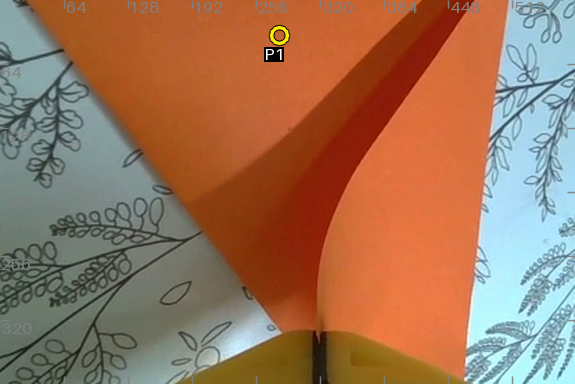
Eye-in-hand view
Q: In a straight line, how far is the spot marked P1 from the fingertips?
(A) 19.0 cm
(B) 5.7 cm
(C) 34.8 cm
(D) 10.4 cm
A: (B) 5.7 cm
